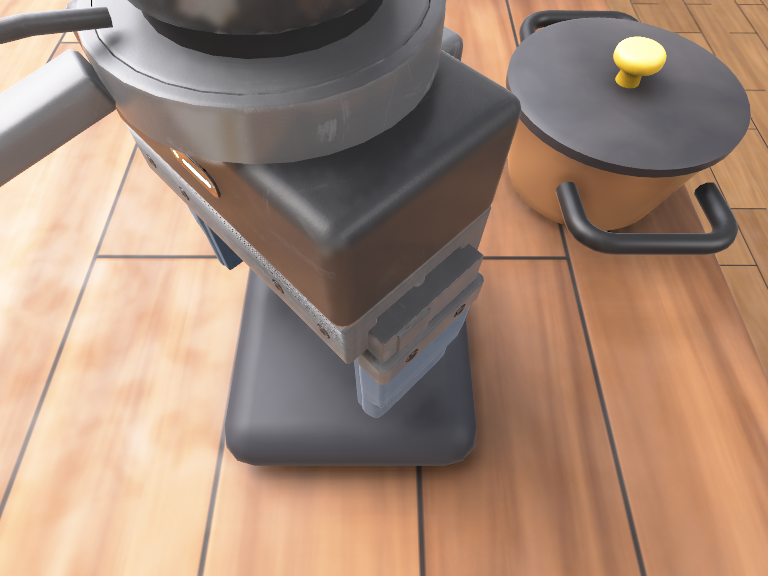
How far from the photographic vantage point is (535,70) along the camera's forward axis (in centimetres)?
25.5

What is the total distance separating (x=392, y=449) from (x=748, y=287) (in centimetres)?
133.0

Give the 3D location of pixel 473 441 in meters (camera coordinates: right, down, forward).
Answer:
(0.038, 0.065, 0.204)

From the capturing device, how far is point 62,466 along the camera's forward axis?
0.217 m

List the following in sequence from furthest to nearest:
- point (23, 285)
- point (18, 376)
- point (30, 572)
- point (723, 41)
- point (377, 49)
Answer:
point (723, 41) → point (23, 285) → point (18, 376) → point (30, 572) → point (377, 49)

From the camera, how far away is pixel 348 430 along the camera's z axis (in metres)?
0.197

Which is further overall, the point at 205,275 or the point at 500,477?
the point at 205,275

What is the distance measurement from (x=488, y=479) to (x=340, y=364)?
0.274 feet

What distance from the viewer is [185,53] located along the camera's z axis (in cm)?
8.1

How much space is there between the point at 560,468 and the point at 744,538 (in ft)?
0.255

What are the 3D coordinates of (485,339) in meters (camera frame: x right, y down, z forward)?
(0.053, 0.027, 0.251)

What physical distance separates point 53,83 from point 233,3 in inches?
1.50

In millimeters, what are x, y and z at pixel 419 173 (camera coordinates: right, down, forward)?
(6, -20, 86)

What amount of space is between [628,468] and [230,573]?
177 millimetres

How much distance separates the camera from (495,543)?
0.203 meters

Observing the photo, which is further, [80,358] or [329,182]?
[80,358]

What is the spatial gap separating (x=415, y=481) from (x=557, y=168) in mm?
168

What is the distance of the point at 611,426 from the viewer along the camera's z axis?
0.228 metres

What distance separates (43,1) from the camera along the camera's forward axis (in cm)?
40.9

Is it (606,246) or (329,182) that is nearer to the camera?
(329,182)

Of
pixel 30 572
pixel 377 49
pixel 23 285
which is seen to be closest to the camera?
pixel 377 49

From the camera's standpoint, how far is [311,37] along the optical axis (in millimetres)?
81

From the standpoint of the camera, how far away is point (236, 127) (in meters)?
0.079
